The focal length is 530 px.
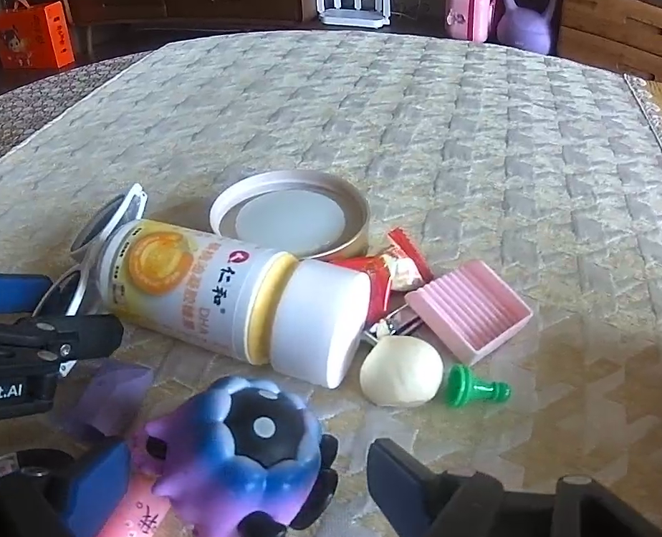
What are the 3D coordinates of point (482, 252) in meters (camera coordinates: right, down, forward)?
(0.079, -0.009, 0.272)

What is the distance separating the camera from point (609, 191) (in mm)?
327

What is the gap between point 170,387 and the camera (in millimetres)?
205

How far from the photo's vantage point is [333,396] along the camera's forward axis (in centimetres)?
20.2

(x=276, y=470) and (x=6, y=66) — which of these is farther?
(x=6, y=66)

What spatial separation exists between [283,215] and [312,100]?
0.630 ft

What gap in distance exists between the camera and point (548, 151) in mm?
362

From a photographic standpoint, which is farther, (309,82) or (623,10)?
(623,10)

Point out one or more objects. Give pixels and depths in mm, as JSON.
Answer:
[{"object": "table", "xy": [478, 136], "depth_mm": 375}, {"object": "purple toy", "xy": [245, 465], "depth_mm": 113}]

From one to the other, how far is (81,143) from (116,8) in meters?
1.972

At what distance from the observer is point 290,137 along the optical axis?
0.368 metres

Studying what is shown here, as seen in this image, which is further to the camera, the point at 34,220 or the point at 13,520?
the point at 34,220

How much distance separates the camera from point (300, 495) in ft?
0.386

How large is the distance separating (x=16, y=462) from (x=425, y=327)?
0.176m

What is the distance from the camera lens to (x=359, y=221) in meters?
0.253

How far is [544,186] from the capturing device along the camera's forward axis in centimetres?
32.6

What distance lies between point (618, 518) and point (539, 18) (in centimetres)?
165.8

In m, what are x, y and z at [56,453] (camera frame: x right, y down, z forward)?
(-0.098, 0.066, 0.166)
